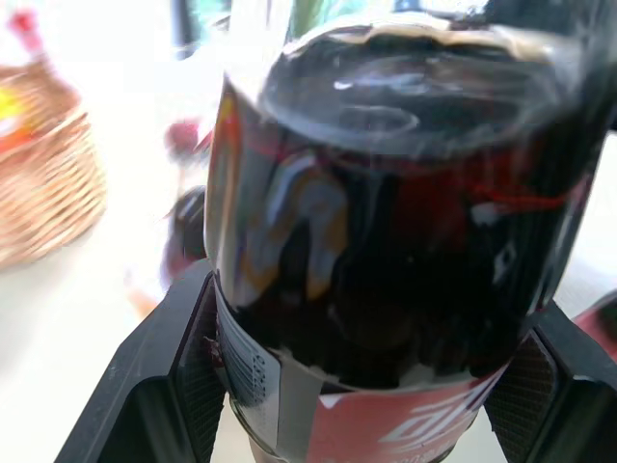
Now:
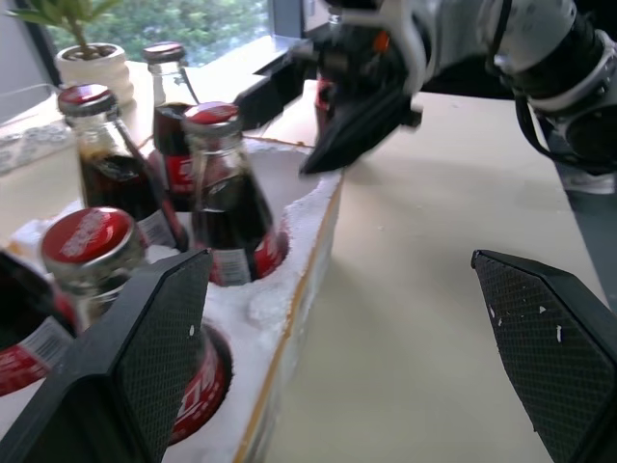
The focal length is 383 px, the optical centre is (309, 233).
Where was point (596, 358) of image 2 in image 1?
on the gripper
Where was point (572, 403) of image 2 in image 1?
on the gripper
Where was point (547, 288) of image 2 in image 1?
on the gripper
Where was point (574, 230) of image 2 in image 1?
out of view
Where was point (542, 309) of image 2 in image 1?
on the gripper
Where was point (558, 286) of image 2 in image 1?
on the gripper
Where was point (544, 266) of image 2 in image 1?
on the gripper
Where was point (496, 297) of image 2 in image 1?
on the gripper
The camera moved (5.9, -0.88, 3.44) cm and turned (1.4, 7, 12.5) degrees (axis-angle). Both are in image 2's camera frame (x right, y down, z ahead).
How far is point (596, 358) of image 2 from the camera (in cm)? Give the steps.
Match in image 1: it moves with the camera, so can't triangulate
Depth ≈ 5.9 cm
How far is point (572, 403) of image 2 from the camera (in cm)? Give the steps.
Match in image 1: it moves with the camera, so can't triangulate
Depth ≈ 6.4 cm
